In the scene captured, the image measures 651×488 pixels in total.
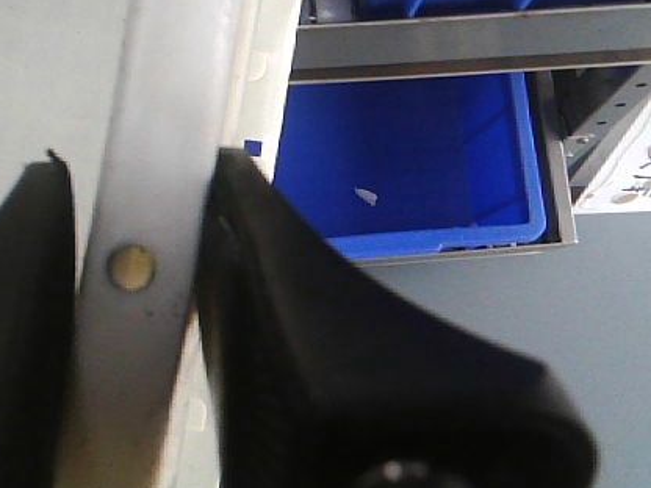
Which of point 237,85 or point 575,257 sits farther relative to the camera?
point 575,257

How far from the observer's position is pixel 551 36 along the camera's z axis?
0.496 meters

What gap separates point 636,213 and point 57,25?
1.142m

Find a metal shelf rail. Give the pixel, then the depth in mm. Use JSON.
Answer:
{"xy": [535, 32], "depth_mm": 485}

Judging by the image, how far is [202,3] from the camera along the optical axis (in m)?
0.102

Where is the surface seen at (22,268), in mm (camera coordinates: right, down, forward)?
(-33, 3, 84)

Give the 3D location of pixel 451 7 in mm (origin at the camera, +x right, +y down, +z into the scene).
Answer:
(76, -143, 462)

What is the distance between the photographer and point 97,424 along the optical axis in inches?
3.97

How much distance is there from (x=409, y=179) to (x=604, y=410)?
1.593ft

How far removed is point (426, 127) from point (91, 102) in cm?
93.9

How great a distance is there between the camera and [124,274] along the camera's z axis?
0.100m

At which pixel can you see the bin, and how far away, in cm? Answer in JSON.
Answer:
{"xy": [410, 161], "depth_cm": 121.6}

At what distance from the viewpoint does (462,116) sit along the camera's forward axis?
1130 mm

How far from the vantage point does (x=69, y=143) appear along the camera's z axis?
0.300 m

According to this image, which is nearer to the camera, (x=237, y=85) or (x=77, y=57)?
(x=237, y=85)

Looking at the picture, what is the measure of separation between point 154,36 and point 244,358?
0.045 meters

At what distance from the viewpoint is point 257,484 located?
0.080m

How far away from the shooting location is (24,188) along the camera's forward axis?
4.10 inches
